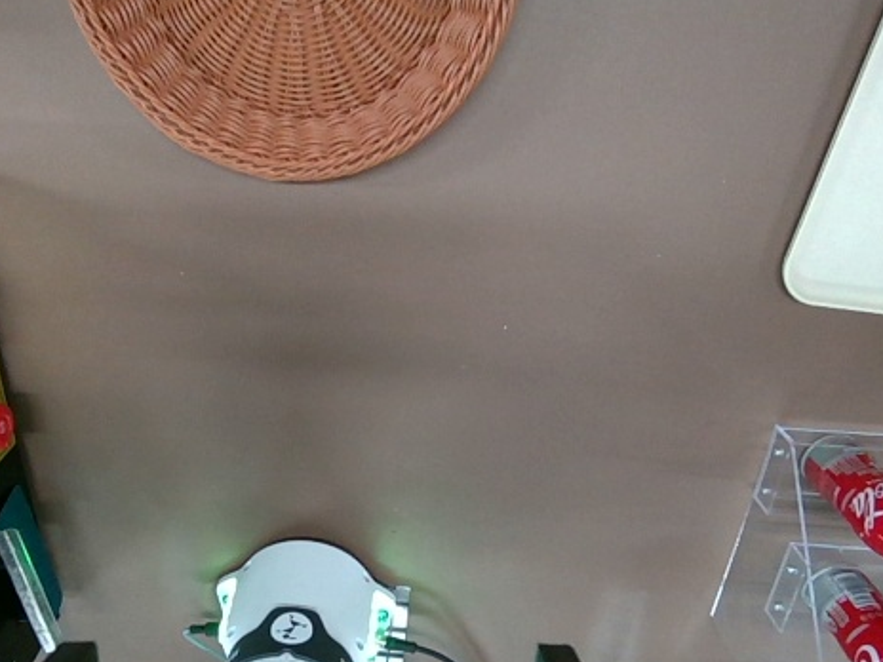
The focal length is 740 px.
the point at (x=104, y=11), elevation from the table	47 mm
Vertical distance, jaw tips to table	472 mm
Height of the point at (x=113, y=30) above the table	46 mm
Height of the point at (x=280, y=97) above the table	16 mm
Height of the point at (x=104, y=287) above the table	0 mm
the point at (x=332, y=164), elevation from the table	53 mm
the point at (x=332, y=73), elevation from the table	16 mm
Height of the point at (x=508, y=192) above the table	0 mm
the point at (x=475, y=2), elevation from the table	34 mm
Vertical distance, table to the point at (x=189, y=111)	43 mm
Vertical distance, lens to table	586 mm
